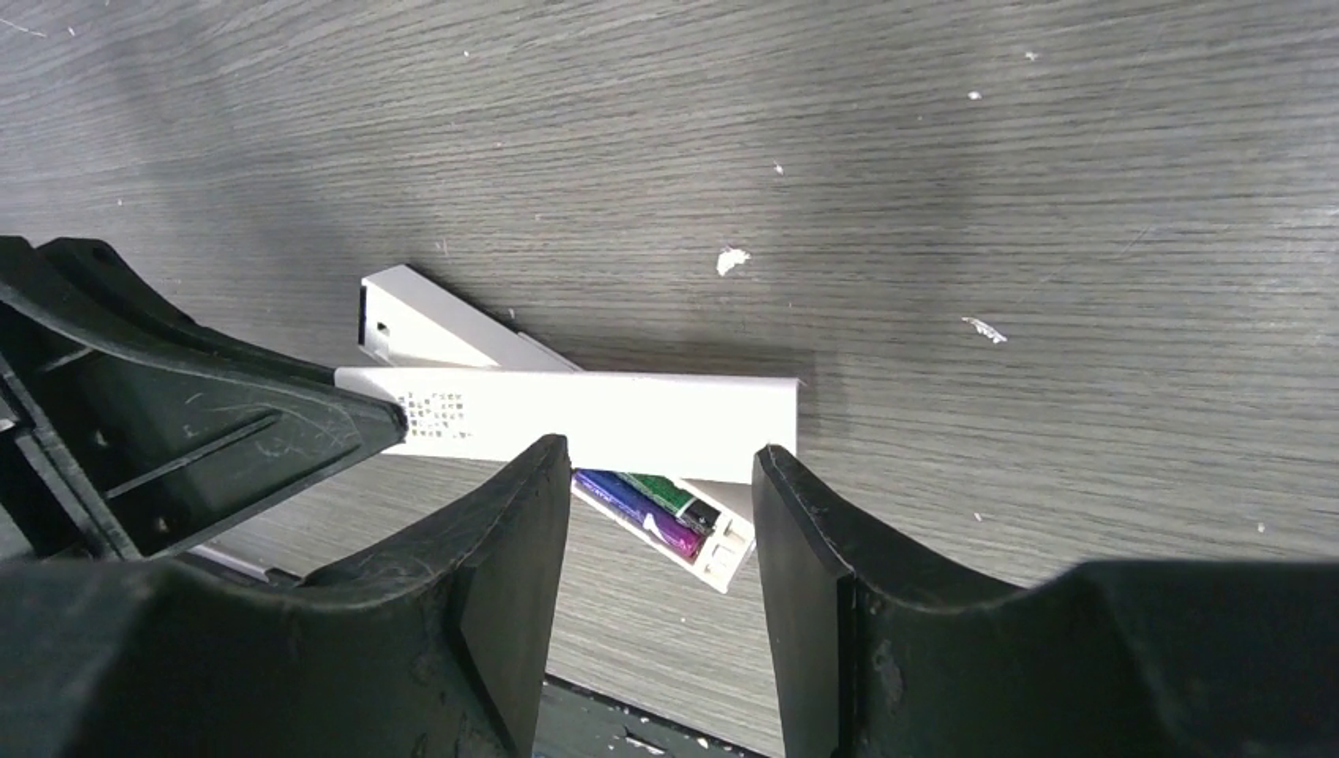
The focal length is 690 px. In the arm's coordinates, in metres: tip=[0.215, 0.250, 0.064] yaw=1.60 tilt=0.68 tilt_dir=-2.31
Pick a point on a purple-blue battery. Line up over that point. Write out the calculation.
Purple-blue battery: pixel (602, 482)
Going straight down, the gripper lands at: (731, 396)
Gap right in the image ≈ -0.037 m
Gap up in the image ≈ -0.034 m
Image right, in the arm's axes = (cos(yaw), sin(yaw)) = (cos(1.60), sin(1.60)) = (-0.029, 1.000)
Image up, in the arm's axes = (-sin(yaw), cos(yaw)) = (-1.000, -0.029)
Move = gap right × image right + gap up × image up = -0.037 × (-0.029, 1.000) + (-0.034) × (-1.000, -0.029) = (0.035, -0.036) m
Target = tip + move = (0.215, 0.250) + (0.035, -0.036) = (0.250, 0.214) m
Length of the move = √(0.035² + (-0.036)²) = 0.050 m
Lined up before the move (within 0.02 m)? 0.050 ≥ 0.02, so no
